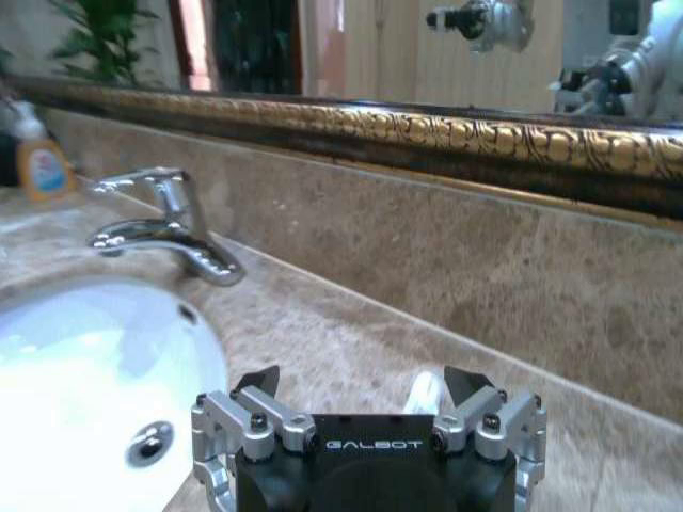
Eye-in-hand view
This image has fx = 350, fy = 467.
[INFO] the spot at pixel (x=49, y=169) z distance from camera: 744 mm
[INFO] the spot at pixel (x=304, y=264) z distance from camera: 490 mm
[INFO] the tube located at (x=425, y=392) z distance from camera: 293 mm
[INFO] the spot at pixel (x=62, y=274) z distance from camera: 502 mm
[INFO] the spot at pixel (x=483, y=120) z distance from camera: 291 mm
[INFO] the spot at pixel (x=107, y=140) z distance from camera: 751 mm
